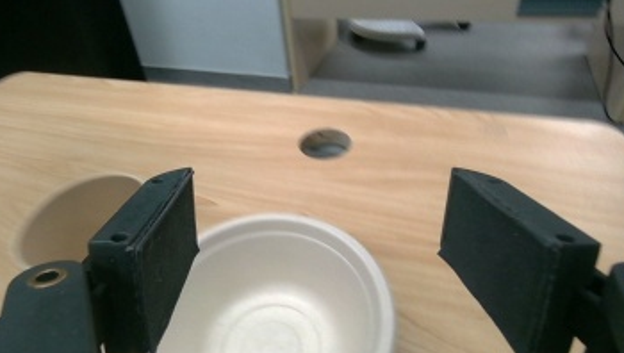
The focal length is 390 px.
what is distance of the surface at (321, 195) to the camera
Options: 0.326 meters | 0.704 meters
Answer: 0.326 meters
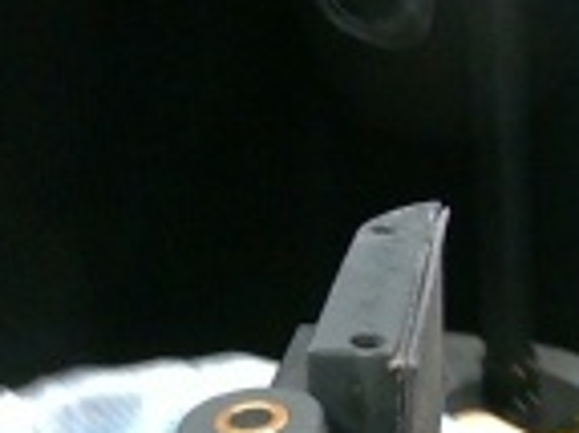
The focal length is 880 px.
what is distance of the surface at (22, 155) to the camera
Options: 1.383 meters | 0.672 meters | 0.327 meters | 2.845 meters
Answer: 1.383 meters
